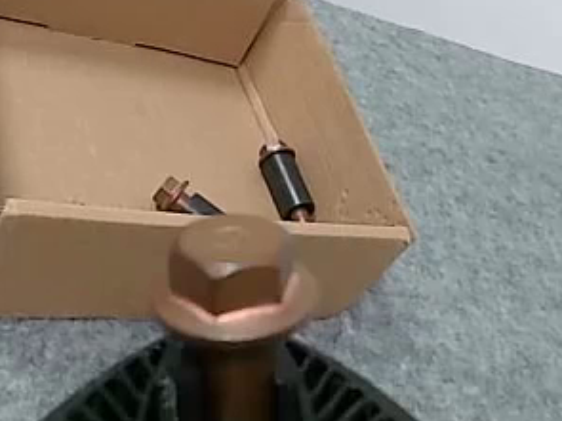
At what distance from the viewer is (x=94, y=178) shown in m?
0.411

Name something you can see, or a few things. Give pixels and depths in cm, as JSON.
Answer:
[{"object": "copper bolt", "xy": [235, 410], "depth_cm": 11.8}]

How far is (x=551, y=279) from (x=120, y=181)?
0.268 meters

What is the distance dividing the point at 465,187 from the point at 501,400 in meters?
0.161

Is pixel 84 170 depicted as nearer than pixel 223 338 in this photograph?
No

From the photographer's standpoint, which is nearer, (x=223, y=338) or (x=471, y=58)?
(x=223, y=338)

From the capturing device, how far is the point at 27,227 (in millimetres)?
294

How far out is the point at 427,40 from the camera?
2.205ft

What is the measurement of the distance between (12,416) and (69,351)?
3.6cm

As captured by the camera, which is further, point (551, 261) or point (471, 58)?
point (471, 58)

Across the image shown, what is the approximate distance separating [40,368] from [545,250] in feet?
1.096

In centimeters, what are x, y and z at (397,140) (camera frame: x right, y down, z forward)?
(7.5, -4.6, 55.8)

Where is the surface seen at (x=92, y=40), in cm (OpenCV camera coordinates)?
(-10.5, -9.5, 47.9)

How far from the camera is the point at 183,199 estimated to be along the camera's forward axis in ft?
1.317

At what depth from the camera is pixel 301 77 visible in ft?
1.534

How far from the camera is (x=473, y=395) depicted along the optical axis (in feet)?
1.403

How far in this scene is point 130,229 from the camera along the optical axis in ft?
1.017

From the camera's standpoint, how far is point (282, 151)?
0.454 meters
